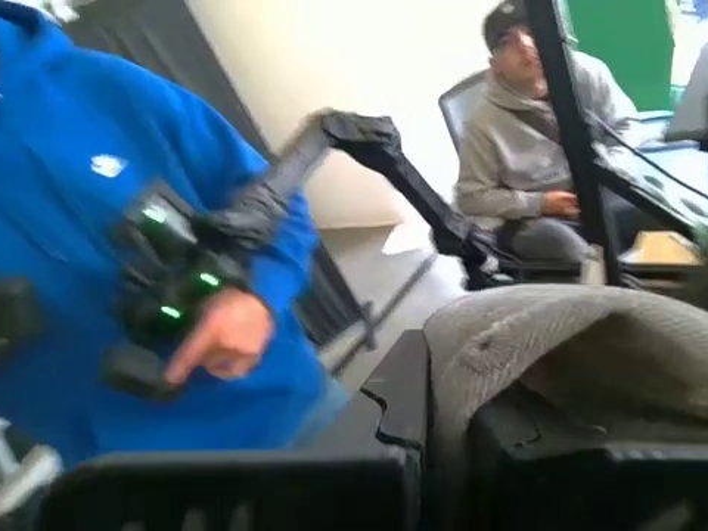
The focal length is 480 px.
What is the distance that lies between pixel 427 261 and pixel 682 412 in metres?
2.732

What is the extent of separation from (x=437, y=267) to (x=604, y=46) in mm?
1411

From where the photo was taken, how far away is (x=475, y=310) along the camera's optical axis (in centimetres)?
9.3

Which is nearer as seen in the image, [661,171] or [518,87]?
[661,171]

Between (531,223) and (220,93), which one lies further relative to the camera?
(220,93)

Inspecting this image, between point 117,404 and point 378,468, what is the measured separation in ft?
2.218

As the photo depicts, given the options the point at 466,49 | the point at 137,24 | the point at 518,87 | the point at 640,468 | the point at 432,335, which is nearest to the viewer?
the point at 640,468

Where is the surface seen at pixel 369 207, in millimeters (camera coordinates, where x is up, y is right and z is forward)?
(433, 123, 3536)

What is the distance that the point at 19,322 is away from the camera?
50.7cm

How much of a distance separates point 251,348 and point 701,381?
20.22 inches

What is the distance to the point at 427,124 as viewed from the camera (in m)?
2.548

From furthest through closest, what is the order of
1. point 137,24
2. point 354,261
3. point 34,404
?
1. point 354,261
2. point 137,24
3. point 34,404

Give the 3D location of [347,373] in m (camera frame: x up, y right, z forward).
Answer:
(-0.520, -0.027, 2.282)

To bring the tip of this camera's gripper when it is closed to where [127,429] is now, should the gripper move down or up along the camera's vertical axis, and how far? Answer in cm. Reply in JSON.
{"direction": "down", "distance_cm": 19.4}

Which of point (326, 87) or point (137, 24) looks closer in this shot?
point (137, 24)

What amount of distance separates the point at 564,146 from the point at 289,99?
2.444 metres

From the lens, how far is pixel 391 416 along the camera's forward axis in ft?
0.211

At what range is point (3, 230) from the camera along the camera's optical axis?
528mm

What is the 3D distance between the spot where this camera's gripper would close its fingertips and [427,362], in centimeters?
2.3

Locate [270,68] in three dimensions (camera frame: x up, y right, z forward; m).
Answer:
(1.132, -0.473, 2.759)

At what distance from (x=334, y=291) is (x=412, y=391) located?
242.1 centimetres

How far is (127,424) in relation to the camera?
630mm

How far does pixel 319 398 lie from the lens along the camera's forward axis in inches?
32.89

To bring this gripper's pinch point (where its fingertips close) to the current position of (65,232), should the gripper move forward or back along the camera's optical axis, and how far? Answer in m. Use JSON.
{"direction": "forward", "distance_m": 0.439}

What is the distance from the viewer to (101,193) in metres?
0.558

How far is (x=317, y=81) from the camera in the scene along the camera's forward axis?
2694 mm

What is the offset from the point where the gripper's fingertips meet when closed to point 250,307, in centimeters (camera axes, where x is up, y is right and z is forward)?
(-3.0, -13.8, 45.5)
